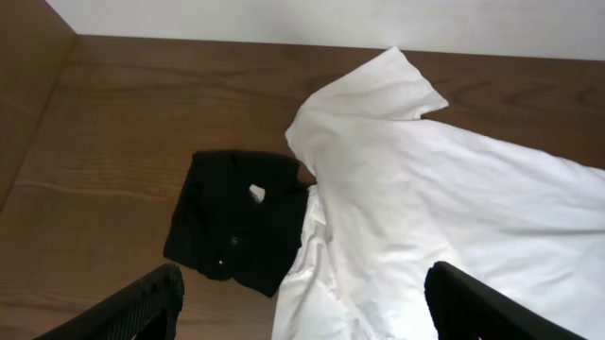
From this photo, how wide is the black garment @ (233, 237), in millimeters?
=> 201mm.
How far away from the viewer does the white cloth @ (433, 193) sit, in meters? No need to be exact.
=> 0.53m.
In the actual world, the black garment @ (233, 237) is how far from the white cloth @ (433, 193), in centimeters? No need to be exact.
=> 34cm.
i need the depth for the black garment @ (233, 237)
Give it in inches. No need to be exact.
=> 18in.
